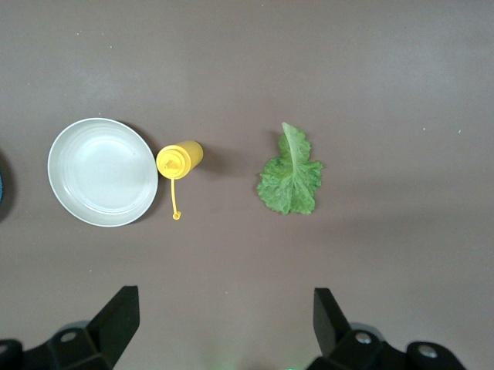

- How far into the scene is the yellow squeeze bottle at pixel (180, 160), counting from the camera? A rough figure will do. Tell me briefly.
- Depth: 40 cm.
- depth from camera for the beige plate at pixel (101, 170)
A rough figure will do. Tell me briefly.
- I'd say 55 cm.
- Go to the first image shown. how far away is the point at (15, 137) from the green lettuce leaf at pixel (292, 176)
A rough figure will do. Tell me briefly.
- Approximately 51 cm.
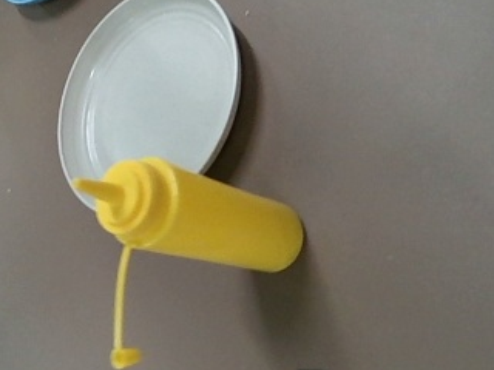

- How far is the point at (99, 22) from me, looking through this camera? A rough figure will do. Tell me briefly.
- The point at (99, 22) sits about 57 cm away.
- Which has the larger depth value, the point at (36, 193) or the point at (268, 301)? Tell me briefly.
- The point at (36, 193), by depth.
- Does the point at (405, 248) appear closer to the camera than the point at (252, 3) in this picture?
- yes
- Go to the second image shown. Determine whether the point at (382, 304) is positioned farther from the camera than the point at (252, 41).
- no
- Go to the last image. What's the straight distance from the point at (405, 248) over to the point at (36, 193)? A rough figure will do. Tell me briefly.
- It comes to 36 cm.
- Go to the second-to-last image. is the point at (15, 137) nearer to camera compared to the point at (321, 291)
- no
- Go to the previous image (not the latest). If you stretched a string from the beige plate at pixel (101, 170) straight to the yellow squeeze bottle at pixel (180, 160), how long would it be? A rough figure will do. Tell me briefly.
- Looks like 23 cm.
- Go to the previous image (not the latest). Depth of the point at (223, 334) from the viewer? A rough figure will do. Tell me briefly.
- It's roughly 63 cm from the lens.
